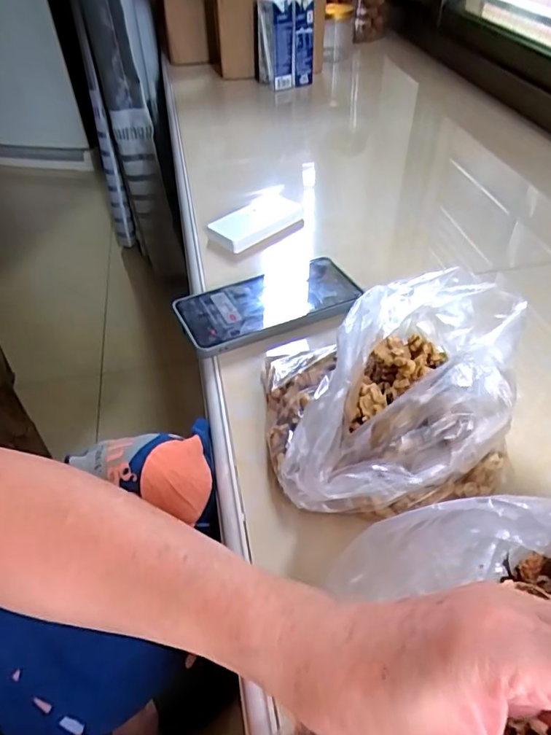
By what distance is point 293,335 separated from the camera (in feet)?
1.461

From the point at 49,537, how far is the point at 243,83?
0.851 meters

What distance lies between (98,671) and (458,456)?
0.255 meters

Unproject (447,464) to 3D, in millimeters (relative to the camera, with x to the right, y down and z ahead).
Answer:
(94, 53, 281)

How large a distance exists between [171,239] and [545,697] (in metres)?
1.125

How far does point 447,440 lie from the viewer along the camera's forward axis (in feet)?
0.952

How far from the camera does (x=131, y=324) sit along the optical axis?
1.429m

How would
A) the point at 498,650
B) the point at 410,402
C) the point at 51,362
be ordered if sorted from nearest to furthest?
the point at 498,650 → the point at 410,402 → the point at 51,362

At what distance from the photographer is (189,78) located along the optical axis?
93.7cm

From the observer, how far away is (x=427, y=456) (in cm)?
28.9

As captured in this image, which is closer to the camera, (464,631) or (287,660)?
(464,631)

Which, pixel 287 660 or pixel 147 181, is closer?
pixel 287 660

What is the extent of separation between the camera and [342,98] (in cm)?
106.2

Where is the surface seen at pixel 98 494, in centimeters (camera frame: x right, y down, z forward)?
(-9.1, 6.5, 26.4)

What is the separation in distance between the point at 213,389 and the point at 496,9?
3.045 feet

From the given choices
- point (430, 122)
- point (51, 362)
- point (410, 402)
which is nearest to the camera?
point (410, 402)

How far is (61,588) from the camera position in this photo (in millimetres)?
248

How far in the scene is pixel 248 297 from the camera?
460mm

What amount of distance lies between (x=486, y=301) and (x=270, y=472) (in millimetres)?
191

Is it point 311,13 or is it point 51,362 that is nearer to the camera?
point 311,13

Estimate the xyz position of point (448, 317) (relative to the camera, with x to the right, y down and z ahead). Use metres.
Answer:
(0.125, -0.036, 0.371)

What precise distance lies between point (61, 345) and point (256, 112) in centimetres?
101.1

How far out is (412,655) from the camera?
0.537 ft
